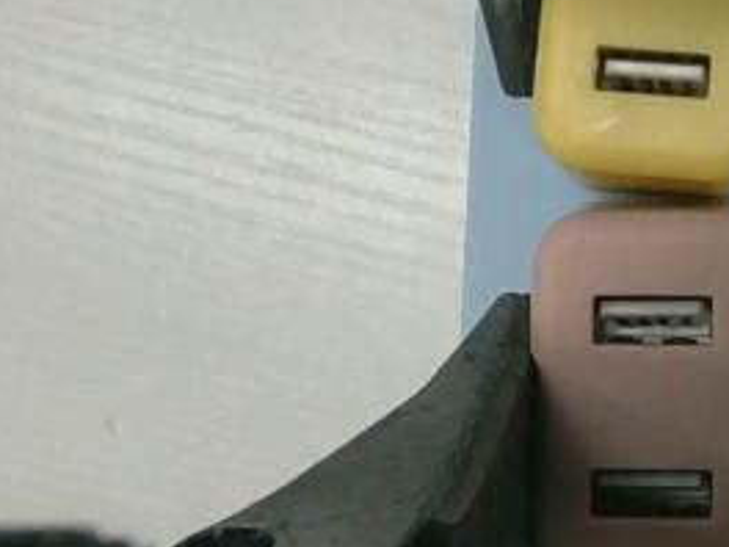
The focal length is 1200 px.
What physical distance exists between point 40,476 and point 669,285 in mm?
178

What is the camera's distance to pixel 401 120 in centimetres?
22.7

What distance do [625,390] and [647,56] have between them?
0.118ft

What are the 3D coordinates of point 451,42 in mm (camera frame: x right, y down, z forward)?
(16, -42, 221)

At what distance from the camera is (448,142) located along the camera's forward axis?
22.6 centimetres

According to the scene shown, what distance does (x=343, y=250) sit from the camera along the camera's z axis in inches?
9.28

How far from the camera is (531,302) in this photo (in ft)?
0.449

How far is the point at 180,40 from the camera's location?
23.6 centimetres

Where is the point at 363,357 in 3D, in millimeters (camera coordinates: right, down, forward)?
(1, 16, 239)

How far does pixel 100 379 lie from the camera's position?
25.6 centimetres

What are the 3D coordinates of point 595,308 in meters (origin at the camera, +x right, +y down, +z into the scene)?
(0.023, 0.004, 0.121)

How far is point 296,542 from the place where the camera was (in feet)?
0.260

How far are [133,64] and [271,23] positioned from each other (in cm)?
2.8

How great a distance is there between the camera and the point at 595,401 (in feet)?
0.396

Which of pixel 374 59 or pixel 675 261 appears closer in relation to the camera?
pixel 675 261

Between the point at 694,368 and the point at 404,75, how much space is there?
12.0 cm

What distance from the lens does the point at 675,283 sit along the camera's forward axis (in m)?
0.118

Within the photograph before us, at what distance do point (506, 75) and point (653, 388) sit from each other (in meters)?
0.044

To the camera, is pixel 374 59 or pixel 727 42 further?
pixel 374 59

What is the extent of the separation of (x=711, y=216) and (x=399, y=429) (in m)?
0.040

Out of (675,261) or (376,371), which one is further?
(376,371)
